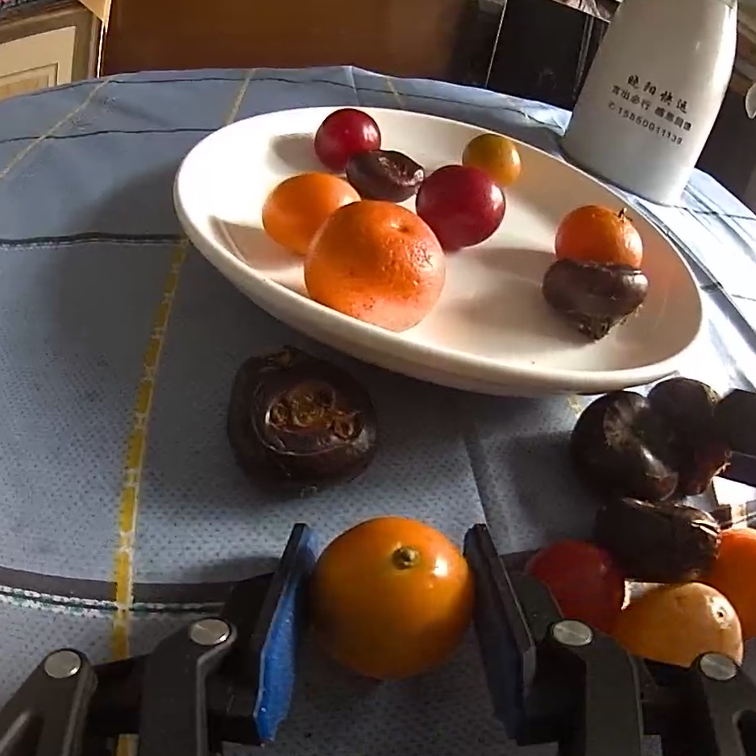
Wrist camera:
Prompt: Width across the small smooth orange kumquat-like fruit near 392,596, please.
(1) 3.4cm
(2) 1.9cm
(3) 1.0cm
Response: (1)

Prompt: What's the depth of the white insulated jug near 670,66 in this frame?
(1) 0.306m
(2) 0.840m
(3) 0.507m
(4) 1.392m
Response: (1)

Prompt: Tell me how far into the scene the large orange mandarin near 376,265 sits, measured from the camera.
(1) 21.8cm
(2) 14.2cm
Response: (2)

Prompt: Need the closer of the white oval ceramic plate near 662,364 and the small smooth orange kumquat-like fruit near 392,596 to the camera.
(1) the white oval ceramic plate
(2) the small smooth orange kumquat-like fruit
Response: (2)

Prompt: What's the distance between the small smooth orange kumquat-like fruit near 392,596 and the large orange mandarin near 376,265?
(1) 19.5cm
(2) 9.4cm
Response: (2)

